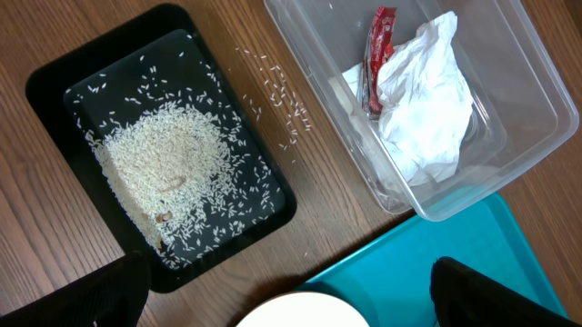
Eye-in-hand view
- the surface at <262, 195> distance to camera: 36 cm
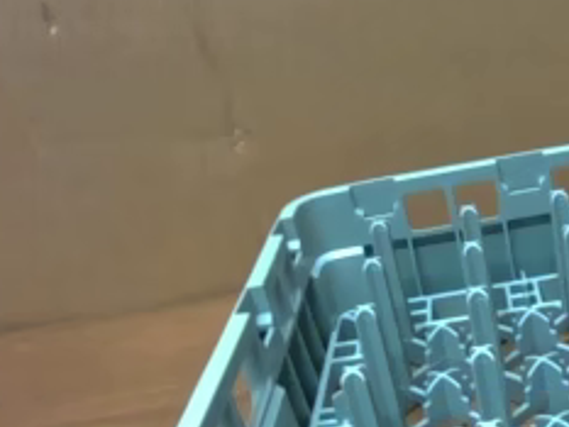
- the surface at <174, 389> distance to camera: 54 cm
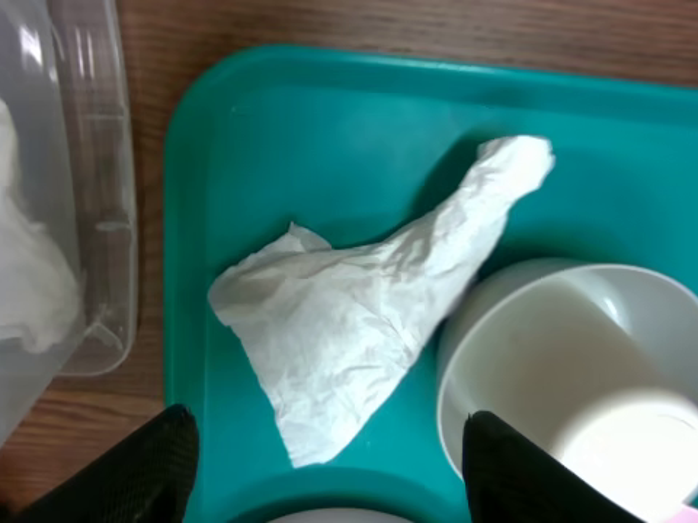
- the surface at <117, 487> distance to camera: 6 cm
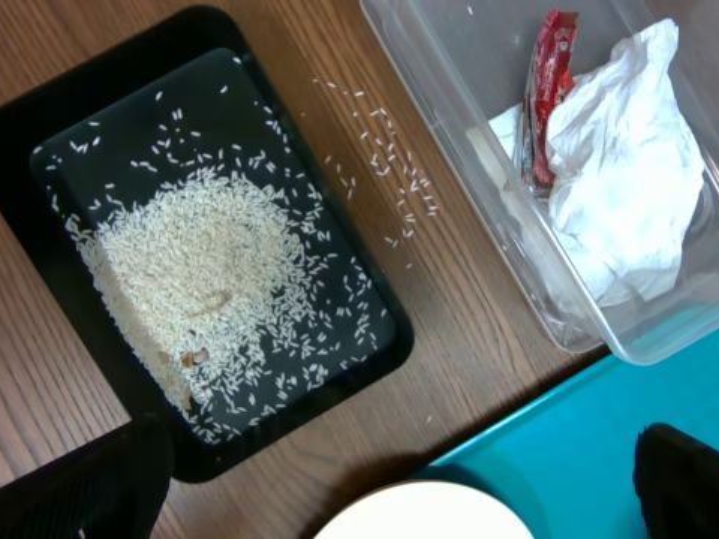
- the surface at <701, 509> distance to camera: 7 cm
